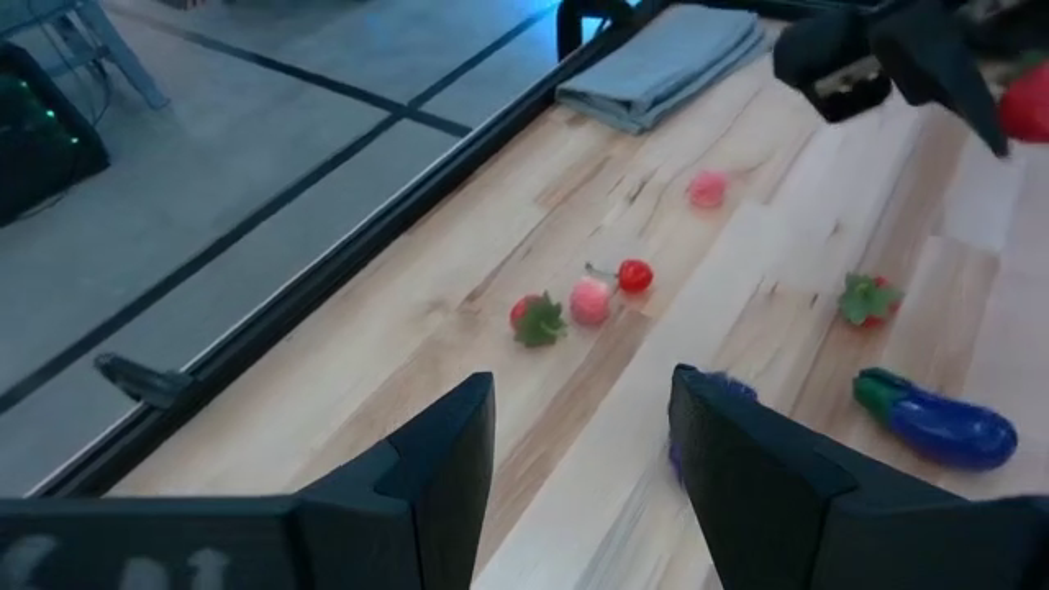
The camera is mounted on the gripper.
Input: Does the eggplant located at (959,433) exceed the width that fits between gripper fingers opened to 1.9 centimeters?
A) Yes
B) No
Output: A) Yes
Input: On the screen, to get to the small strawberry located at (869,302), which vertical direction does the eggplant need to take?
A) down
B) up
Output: B) up
